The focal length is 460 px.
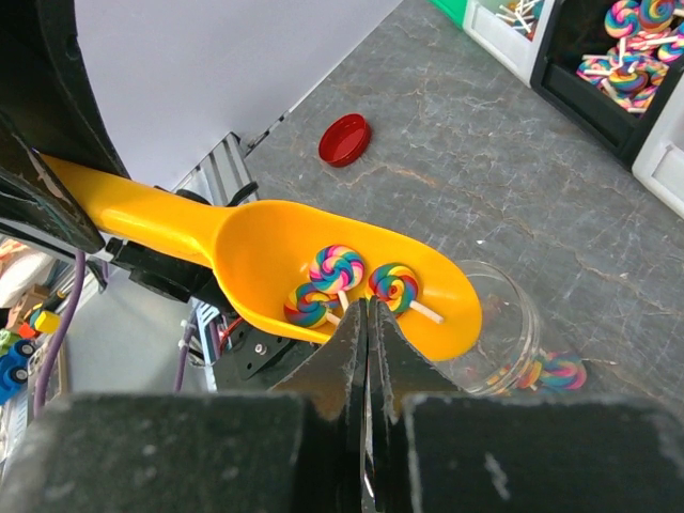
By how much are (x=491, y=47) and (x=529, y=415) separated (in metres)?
0.432

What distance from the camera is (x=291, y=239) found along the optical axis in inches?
8.79

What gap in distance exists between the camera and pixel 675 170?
244 mm

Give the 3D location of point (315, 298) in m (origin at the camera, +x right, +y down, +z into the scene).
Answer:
(-0.012, 0.020, 0.221)

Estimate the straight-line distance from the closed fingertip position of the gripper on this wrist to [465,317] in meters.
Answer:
0.073

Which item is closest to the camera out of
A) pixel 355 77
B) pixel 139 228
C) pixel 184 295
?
pixel 139 228

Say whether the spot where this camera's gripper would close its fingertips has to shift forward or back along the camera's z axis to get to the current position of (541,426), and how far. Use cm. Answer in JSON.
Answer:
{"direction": "back", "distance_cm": 11.7}

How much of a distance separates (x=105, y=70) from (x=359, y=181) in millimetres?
380

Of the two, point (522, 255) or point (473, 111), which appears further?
point (473, 111)

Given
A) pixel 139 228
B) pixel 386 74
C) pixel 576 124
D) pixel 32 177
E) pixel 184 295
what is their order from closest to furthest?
pixel 32 177 → pixel 139 228 → pixel 576 124 → pixel 184 295 → pixel 386 74

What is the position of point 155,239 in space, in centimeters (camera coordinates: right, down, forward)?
(-7.9, -0.7, 20.2)

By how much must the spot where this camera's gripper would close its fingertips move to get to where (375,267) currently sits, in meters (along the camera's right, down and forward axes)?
(0.007, -0.012, 0.072)

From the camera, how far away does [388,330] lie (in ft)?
0.367

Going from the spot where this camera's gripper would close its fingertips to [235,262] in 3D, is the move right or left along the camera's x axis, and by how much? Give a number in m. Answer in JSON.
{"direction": "left", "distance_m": 0.054}

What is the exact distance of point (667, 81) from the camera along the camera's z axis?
0.784 ft

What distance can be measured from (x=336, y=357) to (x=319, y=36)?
0.662 metres

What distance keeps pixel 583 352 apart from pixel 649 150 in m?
0.126

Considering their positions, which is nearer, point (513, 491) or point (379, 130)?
point (513, 491)

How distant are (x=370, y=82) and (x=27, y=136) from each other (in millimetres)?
412

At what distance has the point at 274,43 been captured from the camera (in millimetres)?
653

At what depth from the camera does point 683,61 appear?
0.231 metres

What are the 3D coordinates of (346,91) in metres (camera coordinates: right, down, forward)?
(0.007, -0.203, 0.570)

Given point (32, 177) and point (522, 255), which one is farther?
point (522, 255)

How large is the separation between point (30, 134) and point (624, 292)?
32.1 centimetres

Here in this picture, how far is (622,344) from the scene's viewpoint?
0.260 meters

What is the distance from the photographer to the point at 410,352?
0.321 feet

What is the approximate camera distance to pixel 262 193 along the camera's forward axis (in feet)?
1.908
